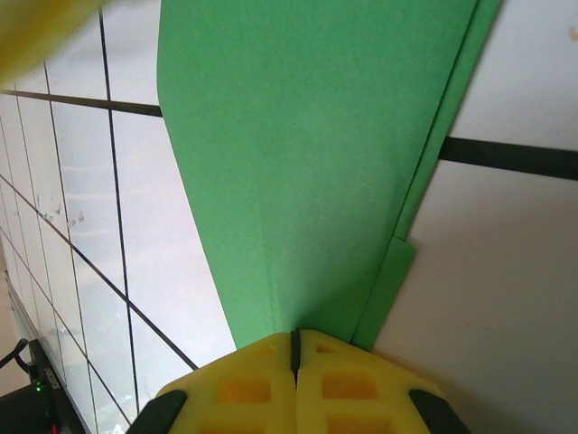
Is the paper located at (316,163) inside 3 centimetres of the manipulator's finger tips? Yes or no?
no
